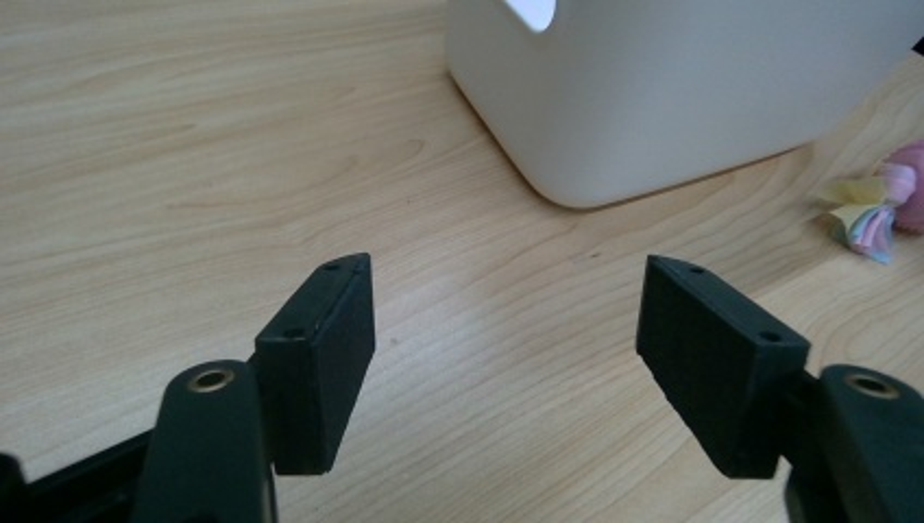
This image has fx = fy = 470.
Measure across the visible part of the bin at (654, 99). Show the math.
Physical size ≈ 24.0 cm
Opposite edges: (471, 104), (855, 104)
Apparent size = 855 − 471 = 384 px
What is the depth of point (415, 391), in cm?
20.0
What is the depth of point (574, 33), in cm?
19.2
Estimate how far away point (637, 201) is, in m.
0.282
